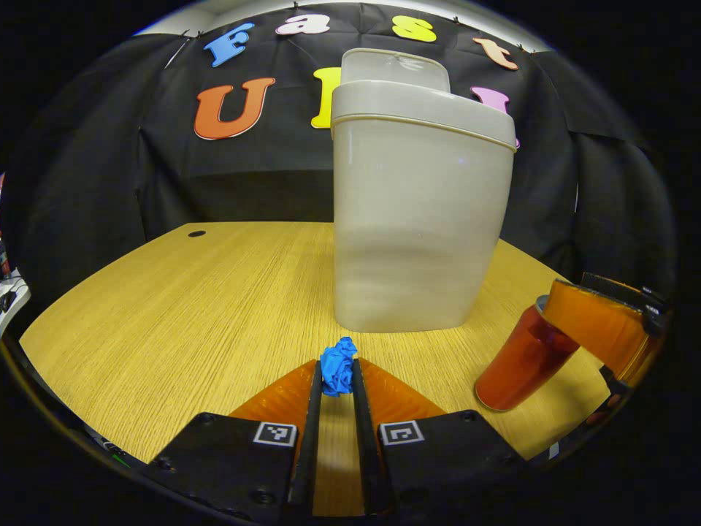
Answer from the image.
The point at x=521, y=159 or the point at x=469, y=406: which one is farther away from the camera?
the point at x=521, y=159
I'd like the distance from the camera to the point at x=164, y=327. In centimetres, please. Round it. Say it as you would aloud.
twenty-one centimetres
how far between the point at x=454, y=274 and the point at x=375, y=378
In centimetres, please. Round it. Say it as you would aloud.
fifteen centimetres
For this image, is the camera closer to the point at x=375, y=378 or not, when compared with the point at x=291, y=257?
yes
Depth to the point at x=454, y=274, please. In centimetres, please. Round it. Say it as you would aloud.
twenty-two centimetres
